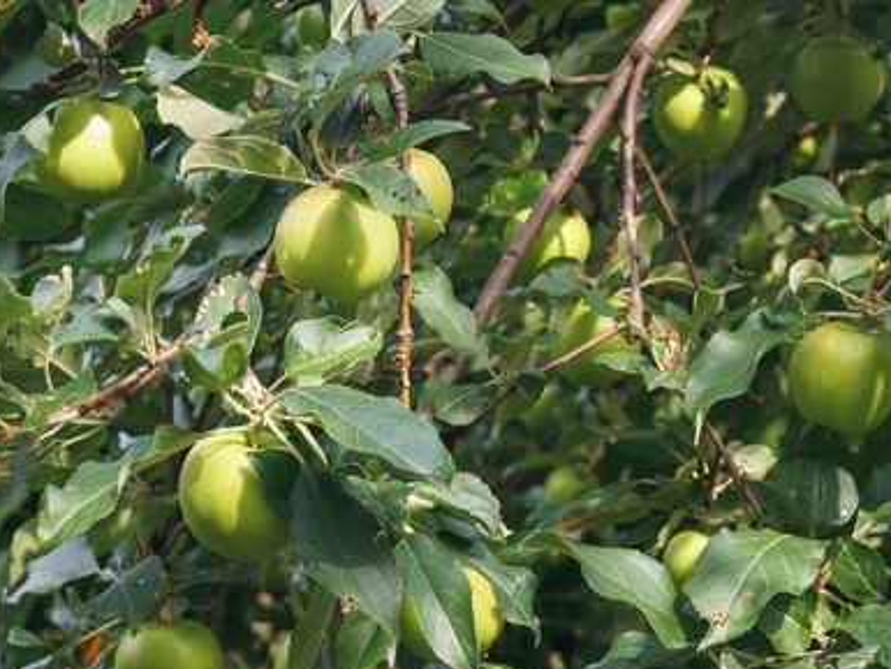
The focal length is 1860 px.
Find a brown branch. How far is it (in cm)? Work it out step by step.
Pixel: (632, 184)
Edges: (632, 322), (639, 56)
Apparent size = sqrt((639 - 632)**2 + (322 - 56)**2) = 266 px
Real size ~ 16.7 cm
Depth = focal length * real size / apparent size = 1860 * 16.7 / 266 = 116.8 cm
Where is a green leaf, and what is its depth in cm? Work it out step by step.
Pixel: (345, 547)
Edges: (299, 478), (396, 633)
Apparent size = sqrt((396 - 299)**2 + (633 - 478)**2) = 183 px
Real size ~ 8.9 cm
Depth = focal length * real size / apparent size = 1860 * 8.9 / 183 = 90.5 cm
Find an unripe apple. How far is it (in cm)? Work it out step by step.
Pixel: (336, 244)
Edges: (278, 223), (394, 265)
Apparent size = sqrt((394 - 278)**2 + (265 - 223)**2) = 123 px
Real size ~ 6.4 cm
Depth = focal length * real size / apparent size = 1860 * 6.4 / 123 = 96.8 cm
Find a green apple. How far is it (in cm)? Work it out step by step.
Pixel: (230, 501)
Edges: (197, 443), (262, 559)
Apparent size = sqrt((262 - 197)**2 + (559 - 443)**2) = 133 px
Real size ~ 6.5 cm
Depth = focal length * real size / apparent size = 1860 * 6.5 / 133 = 90.9 cm
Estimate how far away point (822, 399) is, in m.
1.034
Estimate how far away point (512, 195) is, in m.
1.336
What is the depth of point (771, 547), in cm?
100.4
